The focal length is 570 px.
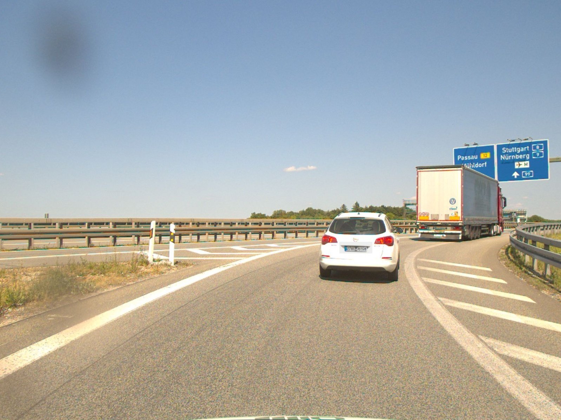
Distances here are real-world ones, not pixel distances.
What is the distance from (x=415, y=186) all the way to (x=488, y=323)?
24501 mm

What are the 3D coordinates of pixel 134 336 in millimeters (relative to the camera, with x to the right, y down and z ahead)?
(-1709, 1416, 6595)

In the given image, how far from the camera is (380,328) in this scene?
750 centimetres

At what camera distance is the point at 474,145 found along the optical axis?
64.4 meters

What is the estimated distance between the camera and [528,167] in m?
61.2

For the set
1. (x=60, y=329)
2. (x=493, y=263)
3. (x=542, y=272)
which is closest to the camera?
(x=60, y=329)

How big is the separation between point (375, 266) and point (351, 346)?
16.9 ft

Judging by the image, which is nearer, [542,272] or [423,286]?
[423,286]

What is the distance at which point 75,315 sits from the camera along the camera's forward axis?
25.2 ft

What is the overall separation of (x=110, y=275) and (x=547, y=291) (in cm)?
933

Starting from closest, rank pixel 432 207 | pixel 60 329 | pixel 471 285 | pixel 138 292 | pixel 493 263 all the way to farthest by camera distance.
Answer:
1. pixel 60 329
2. pixel 138 292
3. pixel 471 285
4. pixel 493 263
5. pixel 432 207

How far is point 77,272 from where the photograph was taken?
12.3m

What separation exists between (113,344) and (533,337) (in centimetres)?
520

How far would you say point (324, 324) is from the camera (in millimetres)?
7826

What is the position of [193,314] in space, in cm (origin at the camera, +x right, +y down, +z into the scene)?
(-124, 142, 806)

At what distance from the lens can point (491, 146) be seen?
63.3 meters

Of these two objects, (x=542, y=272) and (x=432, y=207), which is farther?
(x=432, y=207)

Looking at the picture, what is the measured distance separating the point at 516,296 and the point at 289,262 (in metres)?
6.92

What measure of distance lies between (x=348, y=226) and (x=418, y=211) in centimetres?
2088

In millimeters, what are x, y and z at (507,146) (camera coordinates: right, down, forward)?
(24854, -6647, 62383)

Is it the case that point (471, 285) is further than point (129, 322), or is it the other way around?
point (471, 285)

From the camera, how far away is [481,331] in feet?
24.7

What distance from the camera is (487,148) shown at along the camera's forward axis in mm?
63537
